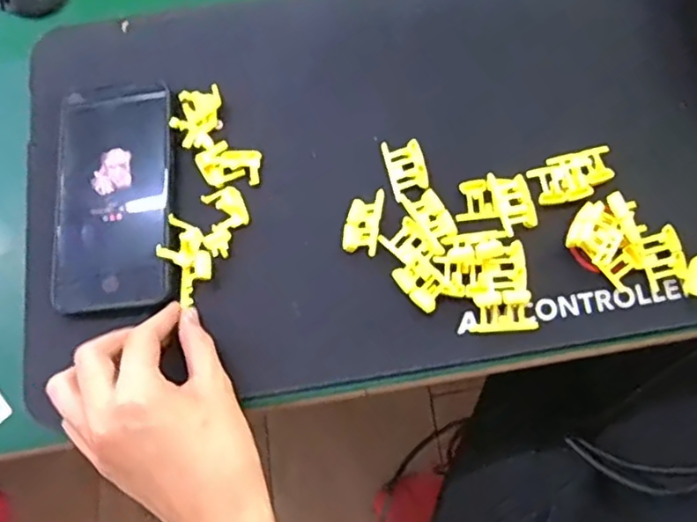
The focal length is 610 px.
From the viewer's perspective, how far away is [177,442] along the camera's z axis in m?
0.350

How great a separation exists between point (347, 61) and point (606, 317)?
261mm

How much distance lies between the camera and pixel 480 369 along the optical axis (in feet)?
1.304

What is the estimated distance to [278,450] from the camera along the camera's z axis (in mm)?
1085

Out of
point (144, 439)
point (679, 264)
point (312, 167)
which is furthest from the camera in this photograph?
point (312, 167)

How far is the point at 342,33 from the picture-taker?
45.1 cm

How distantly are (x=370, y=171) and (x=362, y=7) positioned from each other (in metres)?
0.126

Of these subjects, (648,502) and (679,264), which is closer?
(679,264)

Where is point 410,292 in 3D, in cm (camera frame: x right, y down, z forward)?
(4.1, 2.1, 40.6)

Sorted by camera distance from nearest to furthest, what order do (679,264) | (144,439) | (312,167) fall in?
1. (144,439)
2. (679,264)
3. (312,167)

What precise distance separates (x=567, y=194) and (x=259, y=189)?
21.5cm

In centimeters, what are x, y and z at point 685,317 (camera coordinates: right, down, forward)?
(22.2, 3.7, 38.8)

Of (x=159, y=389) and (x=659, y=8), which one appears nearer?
(x=159, y=389)

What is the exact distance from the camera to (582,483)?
47.8cm

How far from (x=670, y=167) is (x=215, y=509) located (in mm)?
400

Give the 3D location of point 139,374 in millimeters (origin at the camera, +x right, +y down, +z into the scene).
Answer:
(-115, 62, 358)

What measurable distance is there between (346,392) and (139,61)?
29.0cm

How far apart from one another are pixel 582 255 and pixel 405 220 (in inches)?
4.78

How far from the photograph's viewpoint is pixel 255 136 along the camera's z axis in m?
0.452

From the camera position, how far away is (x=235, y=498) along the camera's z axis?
354 millimetres

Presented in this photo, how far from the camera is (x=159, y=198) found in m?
0.438

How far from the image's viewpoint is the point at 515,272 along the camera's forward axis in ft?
1.309
